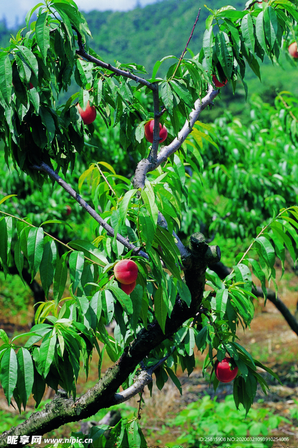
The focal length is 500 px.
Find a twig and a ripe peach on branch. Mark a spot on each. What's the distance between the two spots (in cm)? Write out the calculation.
Twig: pixel (88, 208), depth ≈ 129.4 cm
Ripe peach on branch: pixel (225, 370), depth ≈ 138.5 cm
Offset in the image plane ≈ 58.4 cm
Depth offset = 138.5 - 129.4 = 9.1 cm
Total distance = √(offset in the image plane² + depth offset²) = √(58.4² + 9.1²) = 59.1 cm
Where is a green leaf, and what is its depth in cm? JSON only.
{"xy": [24, 374], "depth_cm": 110.7}
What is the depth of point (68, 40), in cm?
113.6
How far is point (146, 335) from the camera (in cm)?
136.8
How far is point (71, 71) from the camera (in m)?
1.23
